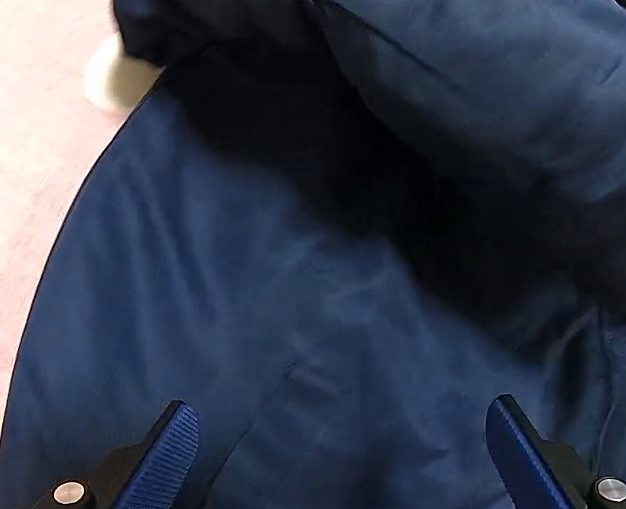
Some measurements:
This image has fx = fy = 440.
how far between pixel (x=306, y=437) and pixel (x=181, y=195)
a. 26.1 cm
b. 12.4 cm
b
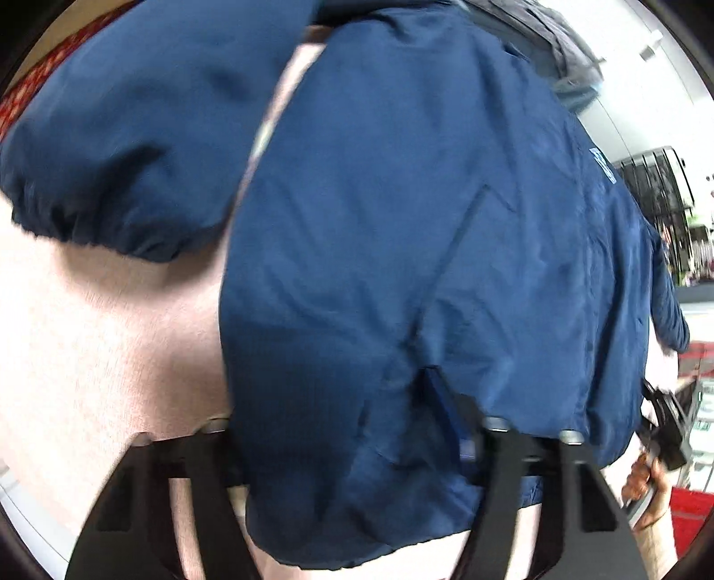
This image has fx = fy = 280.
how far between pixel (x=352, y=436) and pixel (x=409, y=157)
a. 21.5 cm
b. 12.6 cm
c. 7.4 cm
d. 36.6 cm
b
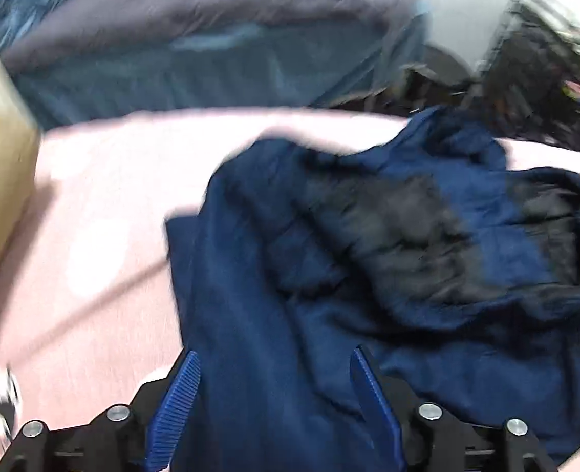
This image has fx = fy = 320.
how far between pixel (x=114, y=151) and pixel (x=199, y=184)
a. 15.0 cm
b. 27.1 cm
a
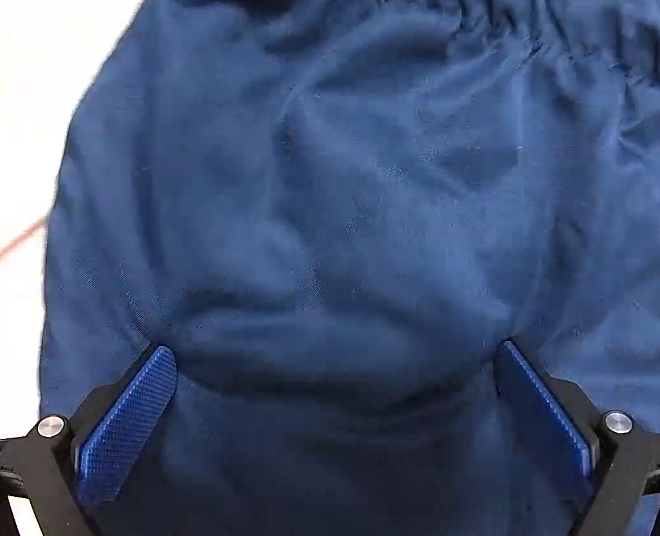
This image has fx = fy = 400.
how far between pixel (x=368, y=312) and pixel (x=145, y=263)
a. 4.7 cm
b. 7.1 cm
b
